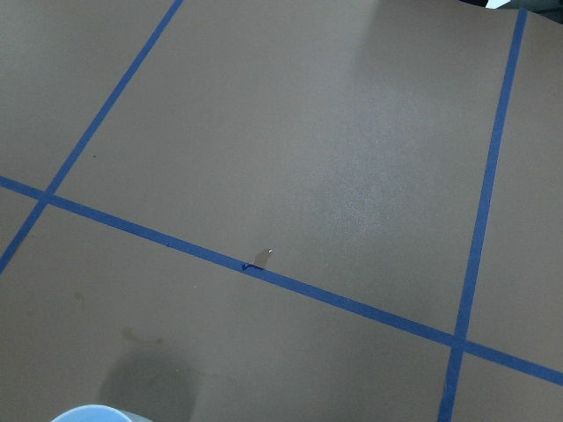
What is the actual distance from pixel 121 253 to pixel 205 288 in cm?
8.5

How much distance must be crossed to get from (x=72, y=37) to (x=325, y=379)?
0.468 metres

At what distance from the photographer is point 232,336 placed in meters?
0.341

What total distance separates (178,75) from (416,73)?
10.44 inches

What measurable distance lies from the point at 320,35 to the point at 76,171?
1.009 feet

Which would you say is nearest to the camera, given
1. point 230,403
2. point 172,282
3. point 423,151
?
point 230,403

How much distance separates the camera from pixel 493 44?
1.524ft

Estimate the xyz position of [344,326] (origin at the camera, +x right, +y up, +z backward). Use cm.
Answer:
(5.3, -9.9, -34.2)

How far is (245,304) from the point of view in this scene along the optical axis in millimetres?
351

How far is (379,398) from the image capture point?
32.0 centimetres

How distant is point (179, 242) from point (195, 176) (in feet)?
0.228

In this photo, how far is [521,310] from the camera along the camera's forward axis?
346 millimetres

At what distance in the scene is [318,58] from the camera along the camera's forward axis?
0.460 meters

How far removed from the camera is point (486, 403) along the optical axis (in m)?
0.318

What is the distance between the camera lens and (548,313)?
0.344 m

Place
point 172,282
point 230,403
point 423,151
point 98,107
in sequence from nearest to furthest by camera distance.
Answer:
point 230,403 → point 172,282 → point 423,151 → point 98,107

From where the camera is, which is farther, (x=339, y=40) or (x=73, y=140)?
(x=339, y=40)

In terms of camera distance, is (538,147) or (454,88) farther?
(454,88)

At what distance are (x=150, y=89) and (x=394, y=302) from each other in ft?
1.101

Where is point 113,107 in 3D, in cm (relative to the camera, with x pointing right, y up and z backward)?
(-18.1, 11.0, -43.7)

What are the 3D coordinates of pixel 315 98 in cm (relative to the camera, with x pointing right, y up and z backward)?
(3.6, 11.9, -43.7)

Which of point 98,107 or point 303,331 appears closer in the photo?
point 303,331

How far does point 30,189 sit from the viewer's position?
0.398 metres
